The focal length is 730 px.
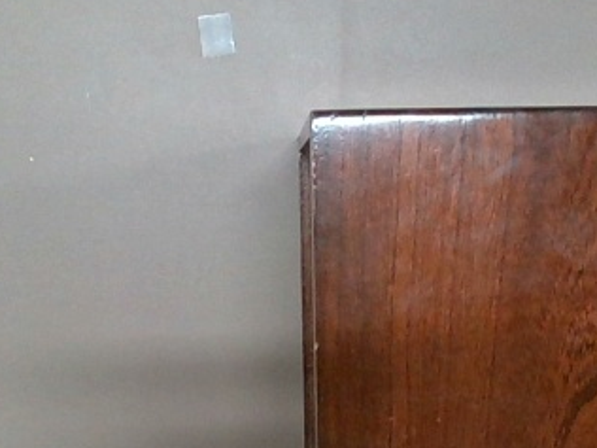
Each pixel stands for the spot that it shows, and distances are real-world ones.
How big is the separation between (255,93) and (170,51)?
0.227 ft

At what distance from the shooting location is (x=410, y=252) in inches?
13.90

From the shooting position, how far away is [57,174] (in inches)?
21.64

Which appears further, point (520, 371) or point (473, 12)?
point (473, 12)

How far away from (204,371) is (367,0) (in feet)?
0.996

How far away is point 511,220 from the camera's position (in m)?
0.355

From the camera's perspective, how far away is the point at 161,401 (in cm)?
56.3

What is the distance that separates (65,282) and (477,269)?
33.2 centimetres

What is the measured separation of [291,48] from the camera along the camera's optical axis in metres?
0.552

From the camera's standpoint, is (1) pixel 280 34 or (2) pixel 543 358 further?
(1) pixel 280 34

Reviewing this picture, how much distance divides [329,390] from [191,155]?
10.10 inches

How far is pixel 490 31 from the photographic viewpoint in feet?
1.830

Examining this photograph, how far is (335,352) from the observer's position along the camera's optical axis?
1.162 ft

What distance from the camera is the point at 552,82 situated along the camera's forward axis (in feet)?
1.843

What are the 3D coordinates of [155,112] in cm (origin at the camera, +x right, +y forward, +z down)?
(-10.6, 55.1, -8.2)

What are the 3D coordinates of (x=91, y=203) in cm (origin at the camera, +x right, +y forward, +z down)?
(-15.6, 55.2, -1.5)

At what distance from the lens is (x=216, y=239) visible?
558mm

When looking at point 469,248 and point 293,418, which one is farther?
point 293,418

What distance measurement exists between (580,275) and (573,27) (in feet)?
0.893

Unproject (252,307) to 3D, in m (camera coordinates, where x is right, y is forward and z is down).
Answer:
(-0.036, 0.562, 0.065)

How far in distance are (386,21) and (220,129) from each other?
0.146 m
